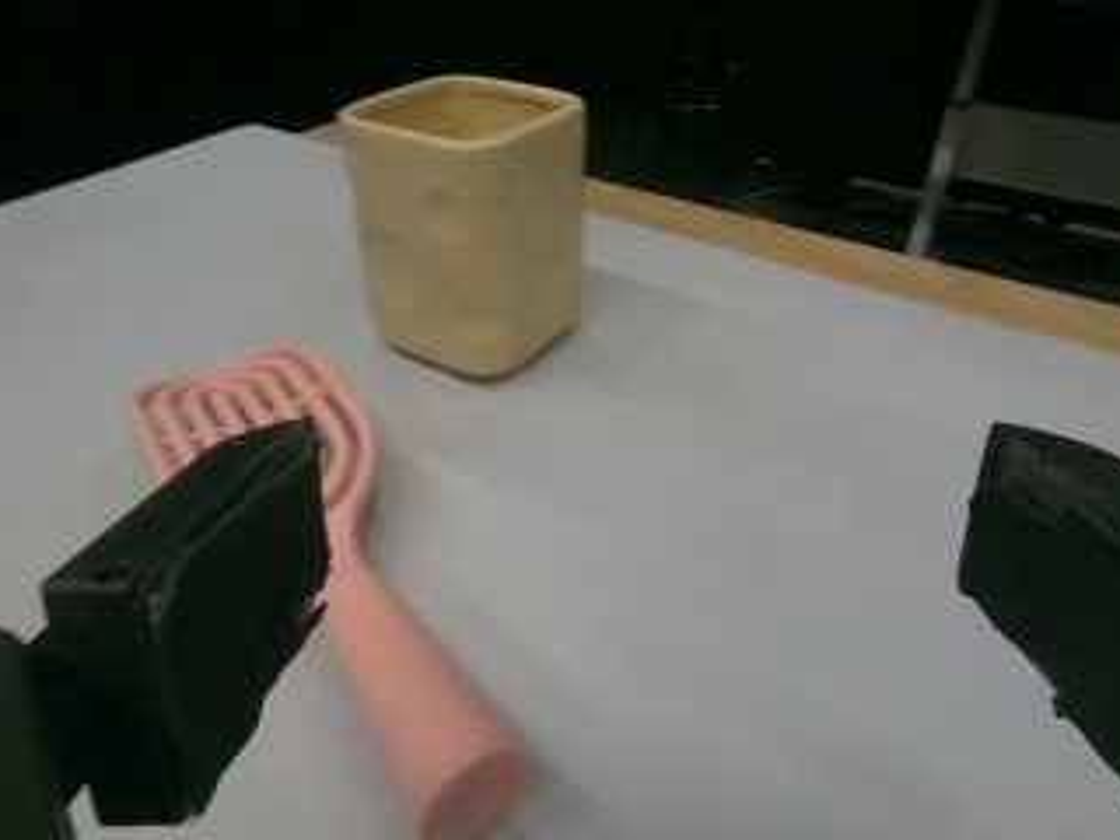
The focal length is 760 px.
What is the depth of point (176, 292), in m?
0.419
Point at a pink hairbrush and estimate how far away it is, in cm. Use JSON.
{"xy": [460, 764], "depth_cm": 17.0}
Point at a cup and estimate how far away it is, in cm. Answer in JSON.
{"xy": [467, 145], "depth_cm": 27.8}
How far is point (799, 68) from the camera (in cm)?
162.1
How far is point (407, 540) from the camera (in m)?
0.274
